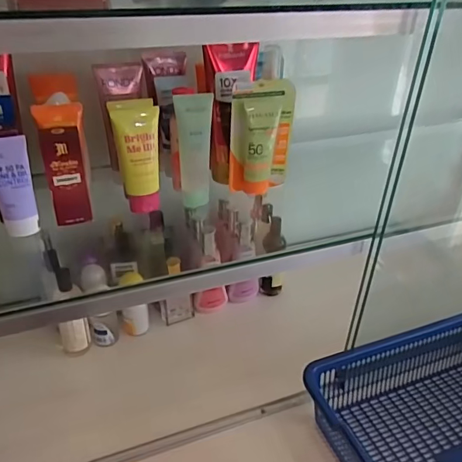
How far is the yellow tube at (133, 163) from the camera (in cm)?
53.0
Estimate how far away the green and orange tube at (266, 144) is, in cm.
56.2
